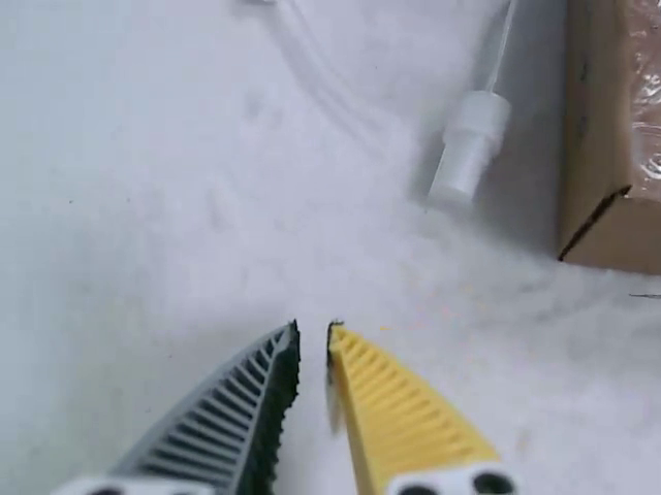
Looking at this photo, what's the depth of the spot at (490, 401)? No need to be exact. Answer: 16 centimetres
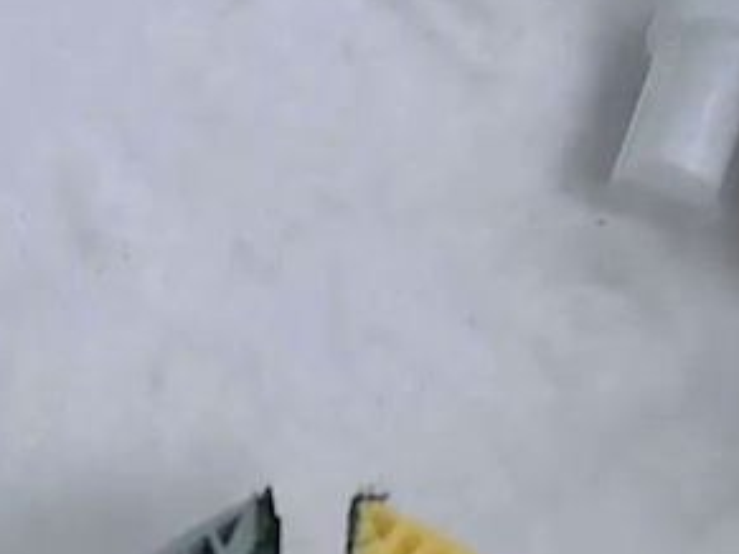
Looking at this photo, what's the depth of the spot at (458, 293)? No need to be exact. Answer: 19 centimetres
